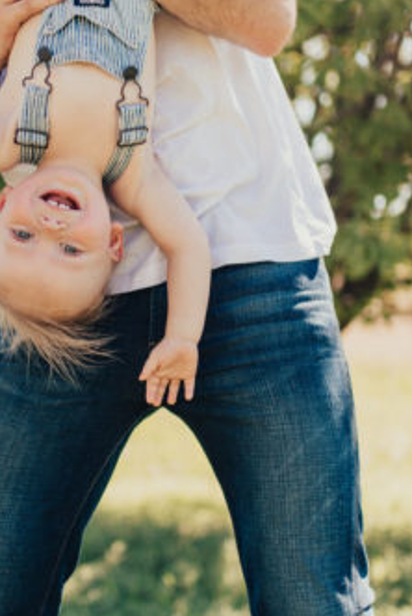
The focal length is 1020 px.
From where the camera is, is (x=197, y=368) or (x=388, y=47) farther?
(x=388, y=47)

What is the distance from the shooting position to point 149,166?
1776 millimetres

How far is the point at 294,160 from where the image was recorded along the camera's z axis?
1898mm

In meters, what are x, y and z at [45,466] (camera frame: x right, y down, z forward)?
(-0.29, 0.28, 1.81)

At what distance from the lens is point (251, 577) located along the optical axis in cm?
177

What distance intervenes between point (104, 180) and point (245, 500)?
0.60 m

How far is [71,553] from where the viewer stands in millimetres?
2008

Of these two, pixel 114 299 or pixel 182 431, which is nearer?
pixel 114 299

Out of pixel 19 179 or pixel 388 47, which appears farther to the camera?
pixel 388 47

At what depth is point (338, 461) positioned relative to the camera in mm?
1727

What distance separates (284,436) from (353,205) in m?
2.35

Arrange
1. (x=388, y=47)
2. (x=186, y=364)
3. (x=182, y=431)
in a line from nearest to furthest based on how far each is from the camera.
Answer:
(x=186, y=364), (x=388, y=47), (x=182, y=431)

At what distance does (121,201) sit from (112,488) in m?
4.95

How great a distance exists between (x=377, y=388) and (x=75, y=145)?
9818 millimetres

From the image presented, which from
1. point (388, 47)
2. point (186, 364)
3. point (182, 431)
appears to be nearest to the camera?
point (186, 364)

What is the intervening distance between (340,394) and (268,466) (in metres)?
0.18

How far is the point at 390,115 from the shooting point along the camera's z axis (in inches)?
145

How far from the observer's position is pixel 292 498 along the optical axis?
1699 mm

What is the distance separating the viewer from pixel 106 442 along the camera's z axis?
1876 mm

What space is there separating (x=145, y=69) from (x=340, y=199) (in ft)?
7.92

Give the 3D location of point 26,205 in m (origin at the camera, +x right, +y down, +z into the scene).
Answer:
(-0.32, -0.18, 1.78)

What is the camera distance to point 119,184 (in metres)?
1.77

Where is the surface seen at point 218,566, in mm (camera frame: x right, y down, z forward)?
(49, 1144, 4559)
